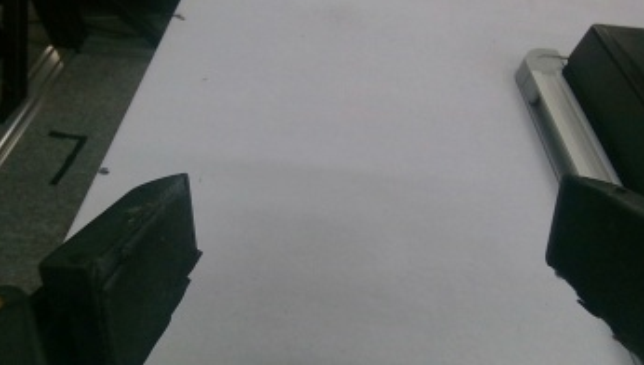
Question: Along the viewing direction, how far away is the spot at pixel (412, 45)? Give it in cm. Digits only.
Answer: 25.6

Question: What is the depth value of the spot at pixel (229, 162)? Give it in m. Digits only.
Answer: 0.183

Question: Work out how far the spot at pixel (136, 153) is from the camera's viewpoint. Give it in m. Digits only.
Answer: 0.182

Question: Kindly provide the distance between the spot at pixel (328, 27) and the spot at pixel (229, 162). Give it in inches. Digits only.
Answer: 5.0

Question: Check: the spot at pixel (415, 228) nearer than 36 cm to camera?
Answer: yes

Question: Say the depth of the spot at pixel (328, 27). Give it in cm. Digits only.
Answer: 25.9

